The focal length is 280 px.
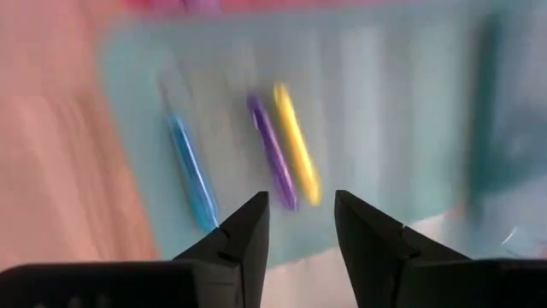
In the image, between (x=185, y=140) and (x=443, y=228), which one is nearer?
(x=185, y=140)

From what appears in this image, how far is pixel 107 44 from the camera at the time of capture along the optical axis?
15.0 centimetres

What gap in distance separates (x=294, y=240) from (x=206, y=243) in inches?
6.52

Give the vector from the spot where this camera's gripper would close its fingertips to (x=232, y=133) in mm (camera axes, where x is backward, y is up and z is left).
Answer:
(-74, 32, 42)

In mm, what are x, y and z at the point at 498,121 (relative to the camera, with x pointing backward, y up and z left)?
(-220, 26, -176)

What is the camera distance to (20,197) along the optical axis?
15.8cm

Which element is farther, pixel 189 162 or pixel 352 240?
pixel 189 162

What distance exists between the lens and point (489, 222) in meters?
0.231

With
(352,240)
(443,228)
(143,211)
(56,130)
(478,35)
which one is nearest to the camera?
(352,240)

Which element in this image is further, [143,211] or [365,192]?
[365,192]

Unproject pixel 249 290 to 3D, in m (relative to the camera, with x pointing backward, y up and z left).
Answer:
(-0.068, -0.034, 0.007)

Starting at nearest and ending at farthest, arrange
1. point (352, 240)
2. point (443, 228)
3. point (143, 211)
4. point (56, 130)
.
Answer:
1. point (352, 240)
2. point (56, 130)
3. point (143, 211)
4. point (443, 228)

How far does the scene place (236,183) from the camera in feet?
0.636

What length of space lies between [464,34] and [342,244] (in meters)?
0.208

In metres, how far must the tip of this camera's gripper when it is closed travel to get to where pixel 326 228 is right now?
0.128

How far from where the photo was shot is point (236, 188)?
19.5cm

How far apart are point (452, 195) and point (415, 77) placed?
0.120m

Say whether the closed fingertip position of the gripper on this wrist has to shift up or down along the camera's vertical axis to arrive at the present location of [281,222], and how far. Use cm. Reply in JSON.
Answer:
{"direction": "down", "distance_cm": 3.4}

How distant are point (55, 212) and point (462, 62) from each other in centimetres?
30.6

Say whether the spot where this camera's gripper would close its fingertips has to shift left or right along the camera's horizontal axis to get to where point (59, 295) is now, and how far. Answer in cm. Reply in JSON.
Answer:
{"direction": "left", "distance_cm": 4.0}

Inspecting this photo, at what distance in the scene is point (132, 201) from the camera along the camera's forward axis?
17.7cm

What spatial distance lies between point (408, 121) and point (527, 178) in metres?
0.102

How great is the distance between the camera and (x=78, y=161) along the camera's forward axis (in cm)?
16.2

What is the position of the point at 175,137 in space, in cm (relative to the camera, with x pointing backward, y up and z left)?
(-17.4, 1.0, 6.5)

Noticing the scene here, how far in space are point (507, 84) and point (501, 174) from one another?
0.073m

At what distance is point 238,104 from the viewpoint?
0.179m

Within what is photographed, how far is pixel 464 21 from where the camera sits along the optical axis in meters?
0.207
